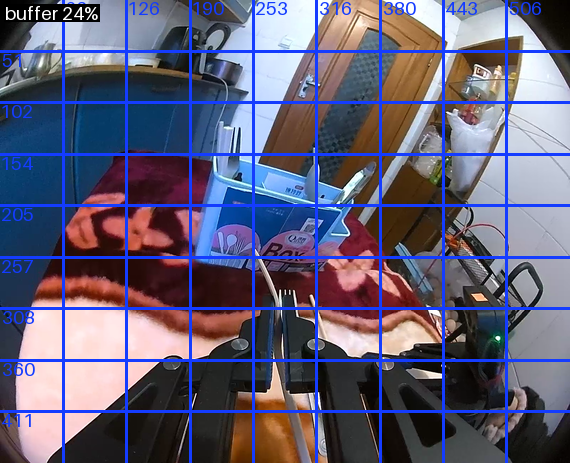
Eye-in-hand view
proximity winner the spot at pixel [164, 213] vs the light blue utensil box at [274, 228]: The light blue utensil box at [274, 228]
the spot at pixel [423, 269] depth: 62 centimeters
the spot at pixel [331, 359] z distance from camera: 7 centimeters
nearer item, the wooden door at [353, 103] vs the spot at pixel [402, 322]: The spot at pixel [402, 322]
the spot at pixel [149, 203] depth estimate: 29 centimeters
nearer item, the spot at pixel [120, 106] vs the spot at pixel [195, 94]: The spot at pixel [120, 106]
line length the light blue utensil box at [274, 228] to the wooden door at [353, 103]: 143 centimeters
